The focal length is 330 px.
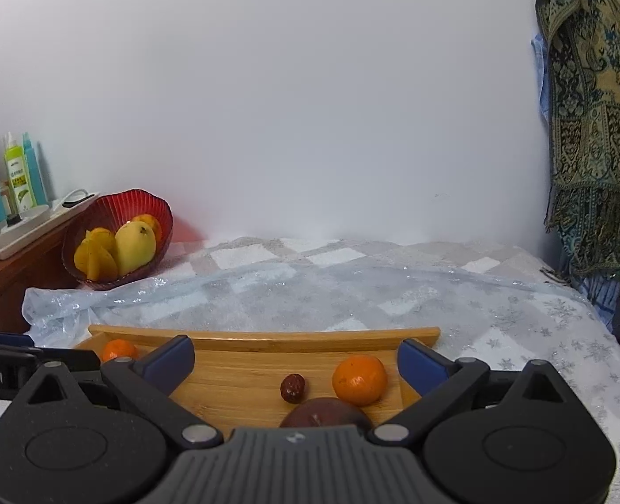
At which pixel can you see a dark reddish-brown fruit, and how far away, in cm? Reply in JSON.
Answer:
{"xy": [323, 413], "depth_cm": 18.8}

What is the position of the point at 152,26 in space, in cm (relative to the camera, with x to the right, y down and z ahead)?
(-29.7, -43.9, 47.0)

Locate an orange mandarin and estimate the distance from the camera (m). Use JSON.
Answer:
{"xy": [360, 378], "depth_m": 0.229}

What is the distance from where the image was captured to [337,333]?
0.30m

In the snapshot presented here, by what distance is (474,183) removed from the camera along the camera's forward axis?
0.54 m

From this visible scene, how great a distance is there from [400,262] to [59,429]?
0.48 m

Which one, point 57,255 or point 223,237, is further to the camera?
point 223,237

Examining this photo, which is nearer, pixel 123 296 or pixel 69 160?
pixel 123 296

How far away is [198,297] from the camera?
42.0cm

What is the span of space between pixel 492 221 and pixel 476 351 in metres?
0.37

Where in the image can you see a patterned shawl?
[601, 132]

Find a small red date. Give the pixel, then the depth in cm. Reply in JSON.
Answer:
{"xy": [292, 388], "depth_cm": 24.5}

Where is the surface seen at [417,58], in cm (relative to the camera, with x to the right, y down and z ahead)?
(18.2, -32.4, 46.1)

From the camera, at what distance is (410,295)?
0.39 meters

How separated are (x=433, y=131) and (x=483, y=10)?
259mm

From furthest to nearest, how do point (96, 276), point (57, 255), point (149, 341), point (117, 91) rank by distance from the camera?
1. point (117, 91)
2. point (57, 255)
3. point (96, 276)
4. point (149, 341)

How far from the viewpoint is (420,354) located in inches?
4.38

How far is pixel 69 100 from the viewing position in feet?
1.80

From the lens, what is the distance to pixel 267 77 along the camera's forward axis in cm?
50.9

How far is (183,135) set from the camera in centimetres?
57.1

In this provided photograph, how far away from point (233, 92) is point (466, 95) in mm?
408
